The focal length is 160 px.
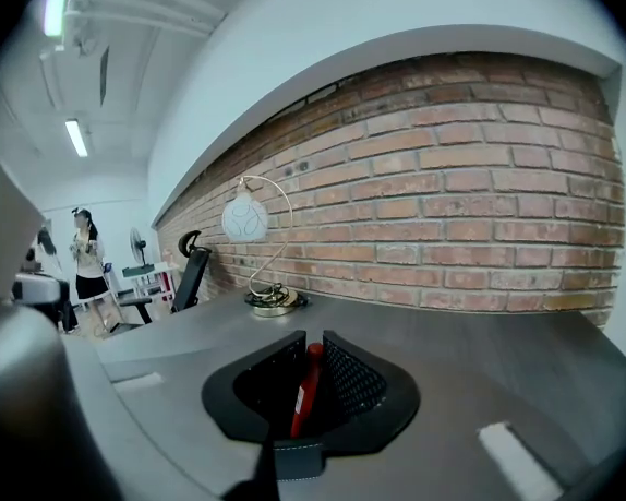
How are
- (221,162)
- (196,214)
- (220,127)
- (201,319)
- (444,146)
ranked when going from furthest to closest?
1. (196,214)
2. (221,162)
3. (220,127)
4. (201,319)
5. (444,146)

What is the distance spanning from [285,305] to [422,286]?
38.2 cm

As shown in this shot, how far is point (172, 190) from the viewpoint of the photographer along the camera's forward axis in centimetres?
111.1

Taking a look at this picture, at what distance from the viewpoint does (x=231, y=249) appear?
2.862 feet

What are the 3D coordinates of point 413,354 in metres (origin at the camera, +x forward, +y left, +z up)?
(0.246, -0.188, -0.194)

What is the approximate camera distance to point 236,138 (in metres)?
0.61

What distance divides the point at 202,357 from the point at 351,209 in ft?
1.72

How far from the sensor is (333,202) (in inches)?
19.08

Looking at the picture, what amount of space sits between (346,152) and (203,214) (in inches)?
42.44

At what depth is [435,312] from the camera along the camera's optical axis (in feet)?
1.15

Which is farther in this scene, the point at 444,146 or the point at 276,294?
the point at 276,294

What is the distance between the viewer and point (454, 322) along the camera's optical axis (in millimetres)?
292

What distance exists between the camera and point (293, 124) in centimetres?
50.8

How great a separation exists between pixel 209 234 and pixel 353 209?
39.43 inches

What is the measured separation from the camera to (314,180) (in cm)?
50.6

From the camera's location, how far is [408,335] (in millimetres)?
297

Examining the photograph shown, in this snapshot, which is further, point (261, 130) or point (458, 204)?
point (261, 130)

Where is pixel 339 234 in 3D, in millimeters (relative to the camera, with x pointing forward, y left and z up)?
(491, -81, 50)

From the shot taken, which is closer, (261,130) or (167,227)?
(261,130)

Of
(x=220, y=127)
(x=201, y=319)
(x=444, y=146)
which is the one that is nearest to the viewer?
(x=444, y=146)

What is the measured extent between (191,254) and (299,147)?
0.88 meters

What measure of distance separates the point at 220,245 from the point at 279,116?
0.78 meters

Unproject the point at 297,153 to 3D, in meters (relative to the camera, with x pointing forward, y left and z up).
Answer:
(0.525, 0.056, 0.339)
